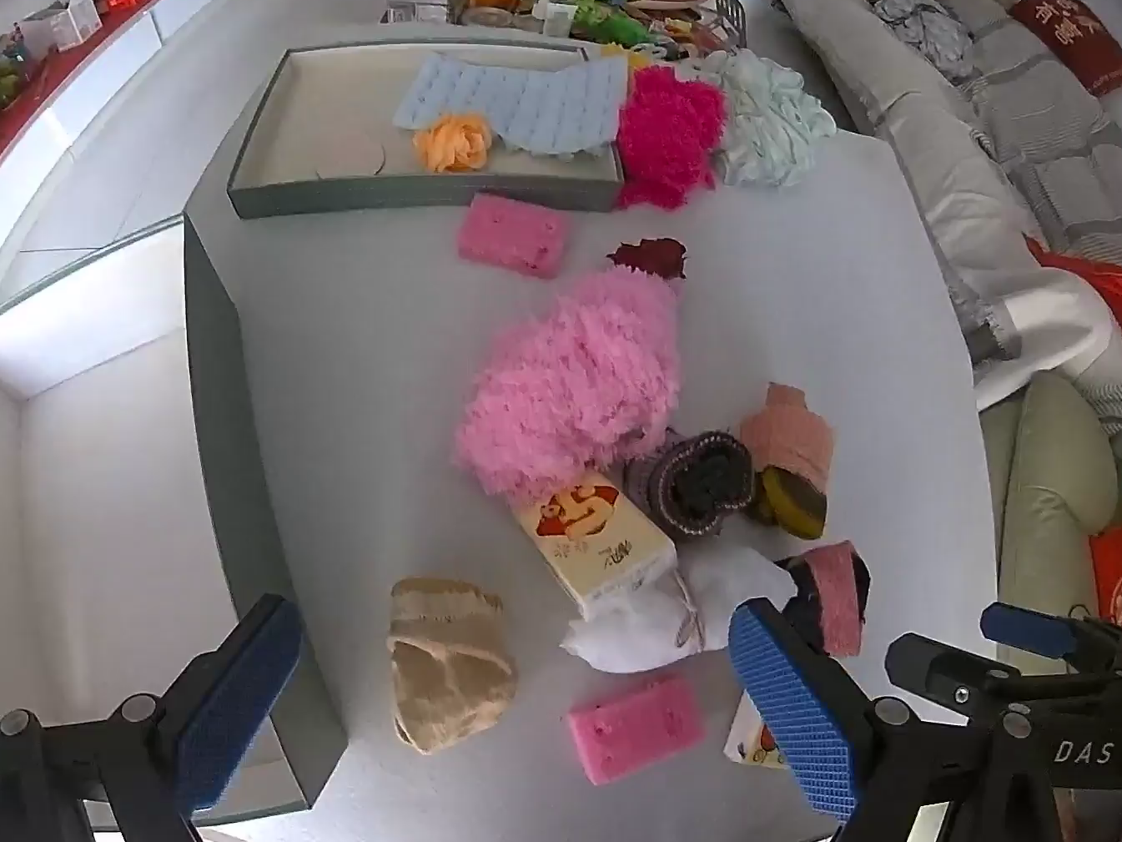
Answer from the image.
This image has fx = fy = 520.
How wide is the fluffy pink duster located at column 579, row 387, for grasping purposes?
9.9 cm

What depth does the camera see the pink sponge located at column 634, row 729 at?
26.4 cm

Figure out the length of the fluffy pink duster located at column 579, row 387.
14.3 cm

